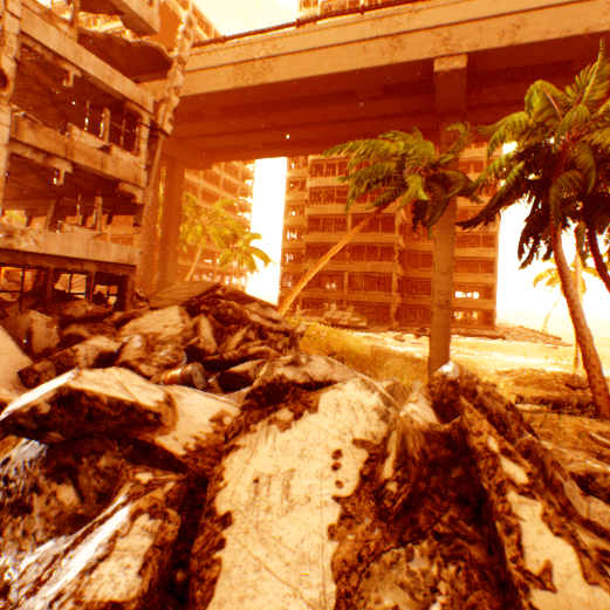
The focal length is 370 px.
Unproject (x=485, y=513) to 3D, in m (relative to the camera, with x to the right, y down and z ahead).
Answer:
(1.24, 1.42, 2.62)

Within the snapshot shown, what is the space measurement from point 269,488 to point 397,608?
1298 millimetres

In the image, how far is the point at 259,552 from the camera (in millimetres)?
2864

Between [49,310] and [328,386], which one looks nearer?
[328,386]

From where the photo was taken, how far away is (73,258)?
1229 cm

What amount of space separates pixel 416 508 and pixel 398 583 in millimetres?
490

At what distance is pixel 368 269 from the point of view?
3759cm

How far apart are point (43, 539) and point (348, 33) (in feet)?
81.3

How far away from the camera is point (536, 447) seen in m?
3.03

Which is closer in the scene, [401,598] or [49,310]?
[401,598]

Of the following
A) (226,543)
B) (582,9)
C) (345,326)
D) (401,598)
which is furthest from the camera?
(345,326)

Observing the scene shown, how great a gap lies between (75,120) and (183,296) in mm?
8569

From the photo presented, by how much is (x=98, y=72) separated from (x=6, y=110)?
3.66m

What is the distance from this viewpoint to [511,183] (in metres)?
14.2

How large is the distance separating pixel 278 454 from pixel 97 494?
1.73 metres

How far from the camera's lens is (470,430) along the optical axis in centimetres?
288

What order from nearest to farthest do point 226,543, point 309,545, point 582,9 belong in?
point 309,545, point 226,543, point 582,9

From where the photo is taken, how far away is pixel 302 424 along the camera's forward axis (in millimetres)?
3749

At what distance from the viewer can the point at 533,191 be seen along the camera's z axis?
1483 cm

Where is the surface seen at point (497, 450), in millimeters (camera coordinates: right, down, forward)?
(1379, 1031, 2704)

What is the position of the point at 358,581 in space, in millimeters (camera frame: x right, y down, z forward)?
(359, 1793, 2559)

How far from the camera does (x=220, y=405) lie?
5.47 metres

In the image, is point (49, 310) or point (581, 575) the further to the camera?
point (49, 310)
